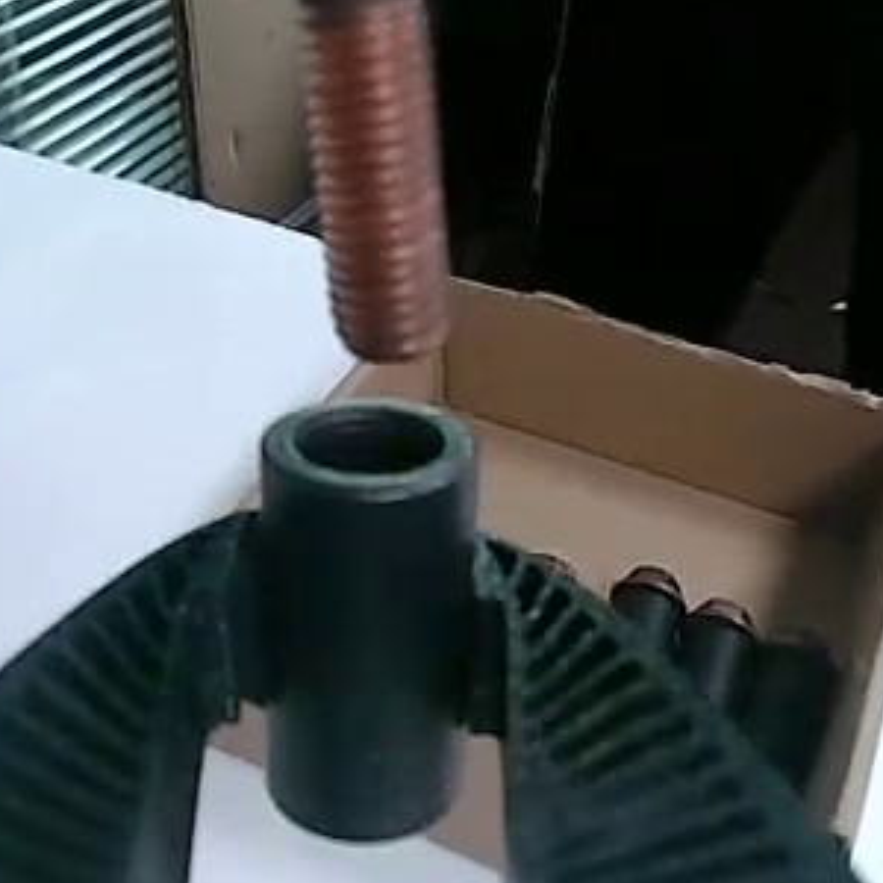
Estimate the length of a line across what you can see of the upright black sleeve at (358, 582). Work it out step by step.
True size ≈ 4.5 cm
Endpoints: (336, 405), (391, 841)
Size in pixels = sqrt((391 - 336)^2 + (841 - 405)^2) = 439 px
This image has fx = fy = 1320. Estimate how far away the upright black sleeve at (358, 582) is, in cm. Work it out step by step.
Depth = focal length * true size / size in pixels = 1320 * 4.5 / 439 = 13.5 cm
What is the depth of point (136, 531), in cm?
39.4
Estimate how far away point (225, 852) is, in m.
0.309
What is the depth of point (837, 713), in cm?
31.3
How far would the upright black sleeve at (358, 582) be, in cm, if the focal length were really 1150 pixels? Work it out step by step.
Depth = focal length * true size / size in pixels = 1150 * 4.5 / 439 = 11.8 cm
